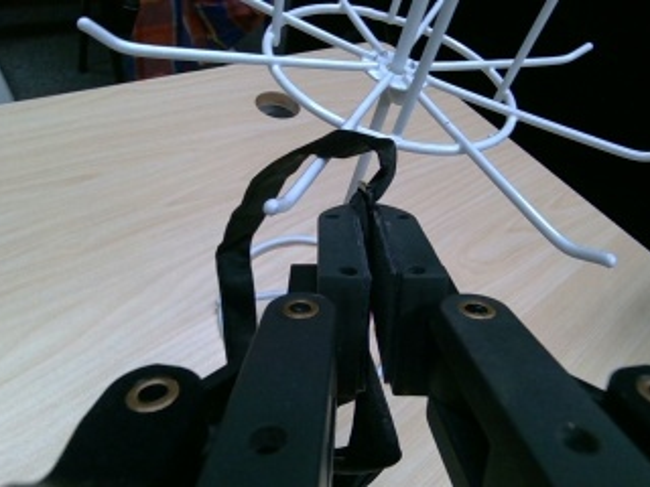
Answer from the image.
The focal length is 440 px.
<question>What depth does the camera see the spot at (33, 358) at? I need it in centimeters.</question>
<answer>27.2 cm</answer>
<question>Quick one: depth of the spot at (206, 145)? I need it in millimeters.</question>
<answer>427 mm</answer>
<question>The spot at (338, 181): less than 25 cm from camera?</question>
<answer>Nope</answer>
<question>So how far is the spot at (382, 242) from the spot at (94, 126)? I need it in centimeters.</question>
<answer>39.9 cm</answer>
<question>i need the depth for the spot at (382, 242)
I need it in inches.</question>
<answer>3.8 in</answer>
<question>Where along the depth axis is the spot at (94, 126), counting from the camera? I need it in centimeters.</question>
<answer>40.9 cm</answer>
